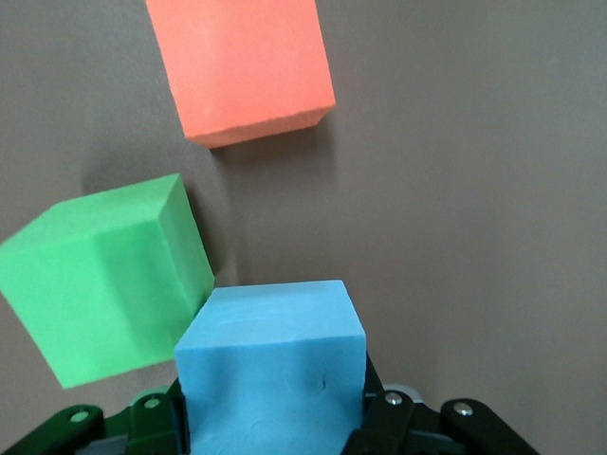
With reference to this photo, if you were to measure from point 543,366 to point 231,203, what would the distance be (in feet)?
0.734

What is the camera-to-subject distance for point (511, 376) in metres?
0.235

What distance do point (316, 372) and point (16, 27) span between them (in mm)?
212

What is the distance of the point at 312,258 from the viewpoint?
0.209m

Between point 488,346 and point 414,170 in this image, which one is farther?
point 488,346

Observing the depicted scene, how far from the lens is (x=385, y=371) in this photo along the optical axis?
0.736 ft

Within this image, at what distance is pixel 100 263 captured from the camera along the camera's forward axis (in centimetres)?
13.4

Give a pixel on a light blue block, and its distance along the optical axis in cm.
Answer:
(273,374), 11.3 cm

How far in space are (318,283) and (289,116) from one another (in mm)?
76

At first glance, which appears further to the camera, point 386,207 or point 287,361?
point 386,207

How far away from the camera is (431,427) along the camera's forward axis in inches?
4.13

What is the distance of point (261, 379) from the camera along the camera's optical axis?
11.3 centimetres

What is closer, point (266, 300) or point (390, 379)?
point (266, 300)

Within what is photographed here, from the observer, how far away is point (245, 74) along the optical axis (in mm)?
137

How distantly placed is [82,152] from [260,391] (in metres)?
0.155

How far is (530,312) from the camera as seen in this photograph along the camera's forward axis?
0.229 metres

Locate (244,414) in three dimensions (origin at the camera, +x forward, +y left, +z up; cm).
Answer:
(11.5, 1.9, -5.8)

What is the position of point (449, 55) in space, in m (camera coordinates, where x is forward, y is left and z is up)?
(0.201, -0.079, 0.096)
